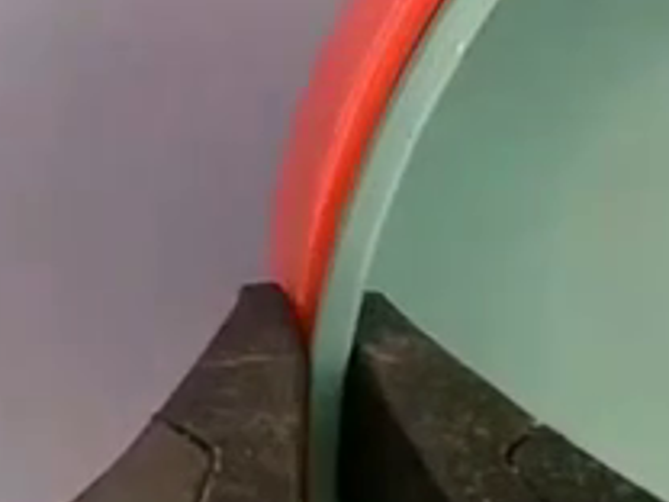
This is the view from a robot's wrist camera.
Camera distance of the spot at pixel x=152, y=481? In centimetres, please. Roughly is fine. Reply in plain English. Depth: 7 cm.
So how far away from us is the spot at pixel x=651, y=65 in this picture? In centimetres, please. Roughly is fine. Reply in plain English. I'd estimate 13 cm.
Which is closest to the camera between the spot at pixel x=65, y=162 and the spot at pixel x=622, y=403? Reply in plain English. The spot at pixel x=622, y=403 is nearer.
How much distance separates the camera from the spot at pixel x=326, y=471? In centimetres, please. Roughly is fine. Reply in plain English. Roughly 9 cm from the viewpoint.
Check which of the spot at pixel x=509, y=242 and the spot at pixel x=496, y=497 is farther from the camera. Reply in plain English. That's the spot at pixel x=509, y=242.
